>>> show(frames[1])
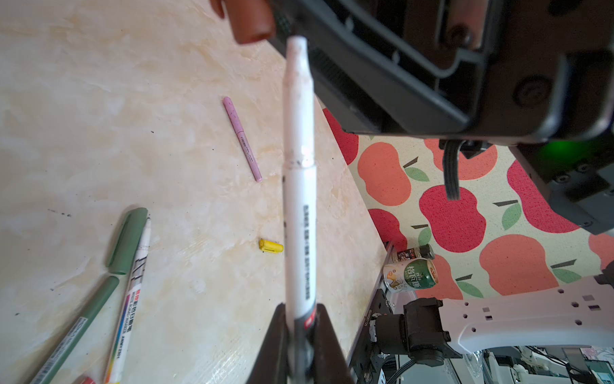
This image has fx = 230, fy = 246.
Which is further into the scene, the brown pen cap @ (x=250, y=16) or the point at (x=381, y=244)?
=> the point at (x=381, y=244)
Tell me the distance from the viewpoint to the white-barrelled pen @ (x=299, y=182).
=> ~6.6 cm
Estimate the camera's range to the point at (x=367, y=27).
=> ~5.9 cm
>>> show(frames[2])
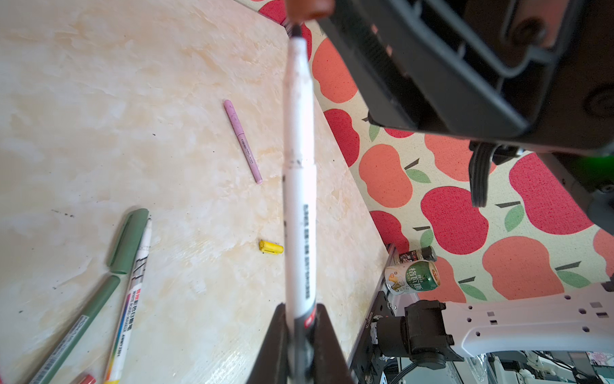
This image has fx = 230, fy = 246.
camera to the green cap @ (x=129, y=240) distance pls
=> ~20.8 cm
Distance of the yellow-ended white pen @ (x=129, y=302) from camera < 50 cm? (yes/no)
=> yes
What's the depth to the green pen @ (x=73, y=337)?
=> ~16.5 cm
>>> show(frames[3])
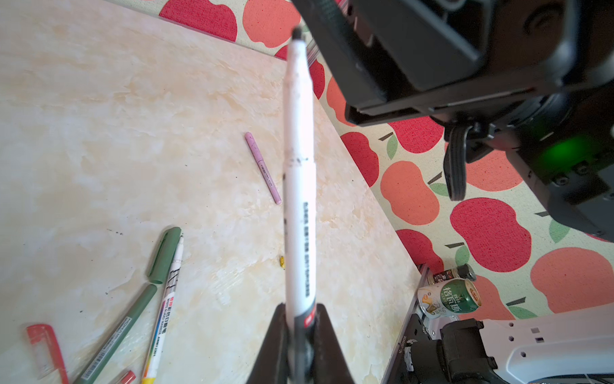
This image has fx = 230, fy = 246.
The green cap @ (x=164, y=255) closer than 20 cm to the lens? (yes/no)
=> no
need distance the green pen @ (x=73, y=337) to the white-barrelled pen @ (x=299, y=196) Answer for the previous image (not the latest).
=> ~21.8 cm
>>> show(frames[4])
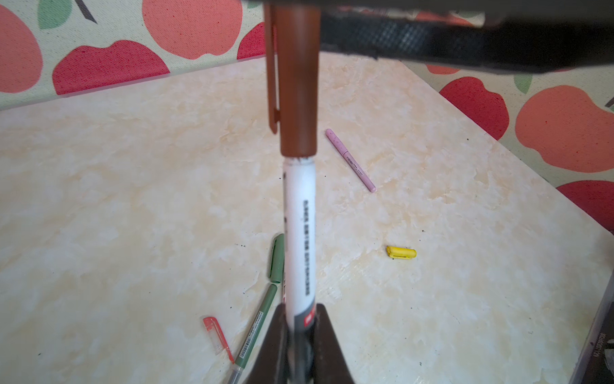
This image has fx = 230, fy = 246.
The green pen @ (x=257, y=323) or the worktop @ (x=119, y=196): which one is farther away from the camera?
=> the worktop
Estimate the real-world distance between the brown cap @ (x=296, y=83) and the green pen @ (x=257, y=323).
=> ~25.9 cm
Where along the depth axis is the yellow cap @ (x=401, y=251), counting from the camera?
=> ~33.1 cm
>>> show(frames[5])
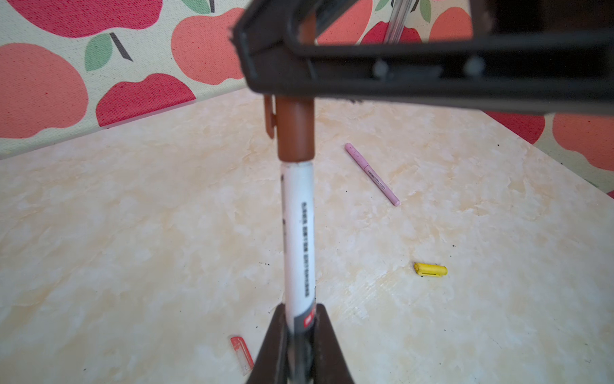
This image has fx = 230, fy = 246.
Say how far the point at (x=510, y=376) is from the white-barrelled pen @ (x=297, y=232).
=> ~35.5 cm
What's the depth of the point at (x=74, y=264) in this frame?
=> ~28.2 cm
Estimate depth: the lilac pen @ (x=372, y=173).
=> ~39.7 cm
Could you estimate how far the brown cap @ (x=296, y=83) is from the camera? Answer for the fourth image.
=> ~5.8 cm
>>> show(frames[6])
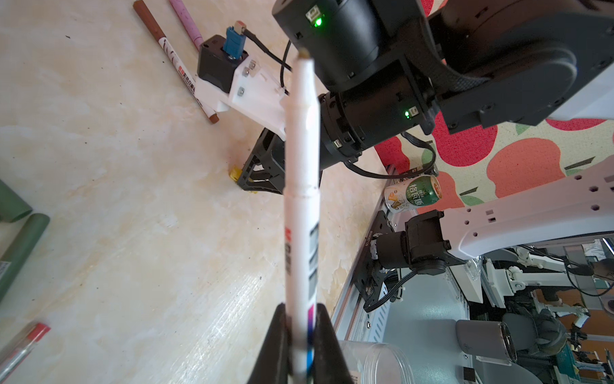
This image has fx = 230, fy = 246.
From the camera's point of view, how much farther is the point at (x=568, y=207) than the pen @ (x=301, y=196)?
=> ~20.9 cm
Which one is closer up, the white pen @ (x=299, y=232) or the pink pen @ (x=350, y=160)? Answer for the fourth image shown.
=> the white pen
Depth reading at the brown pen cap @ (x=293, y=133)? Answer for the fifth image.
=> ~6.2 cm
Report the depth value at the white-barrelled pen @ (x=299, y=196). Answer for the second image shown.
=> ~6.8 cm
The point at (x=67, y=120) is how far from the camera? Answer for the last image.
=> ~17.7 cm
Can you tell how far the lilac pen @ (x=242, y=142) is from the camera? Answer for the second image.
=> ~36.6 cm
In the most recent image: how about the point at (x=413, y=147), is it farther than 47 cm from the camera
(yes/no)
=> yes
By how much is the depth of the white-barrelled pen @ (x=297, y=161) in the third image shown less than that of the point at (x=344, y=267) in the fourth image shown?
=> 24.9 cm
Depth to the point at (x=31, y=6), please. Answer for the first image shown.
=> ~20.7 cm
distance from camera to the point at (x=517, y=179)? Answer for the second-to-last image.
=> ~43.8 cm
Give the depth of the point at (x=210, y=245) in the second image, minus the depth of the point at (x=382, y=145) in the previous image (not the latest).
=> -17.4 cm
